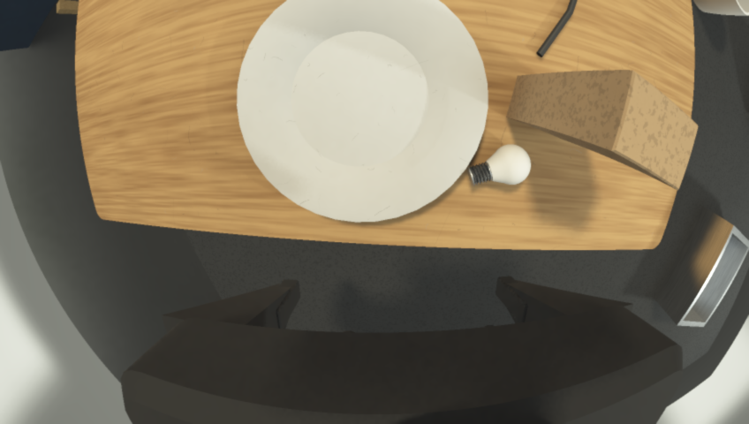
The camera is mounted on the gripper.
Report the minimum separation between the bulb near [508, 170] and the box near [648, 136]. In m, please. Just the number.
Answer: 0.014
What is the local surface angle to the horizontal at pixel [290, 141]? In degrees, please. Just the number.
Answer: 29
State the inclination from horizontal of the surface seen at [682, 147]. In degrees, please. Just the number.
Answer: 0
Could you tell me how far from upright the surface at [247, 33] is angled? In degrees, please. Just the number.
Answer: 90
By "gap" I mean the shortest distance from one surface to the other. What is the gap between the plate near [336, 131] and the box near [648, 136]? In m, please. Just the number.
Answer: 0.016
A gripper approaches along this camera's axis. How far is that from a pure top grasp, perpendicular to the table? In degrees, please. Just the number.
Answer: 24
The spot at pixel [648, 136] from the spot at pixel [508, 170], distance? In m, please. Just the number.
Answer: 0.088
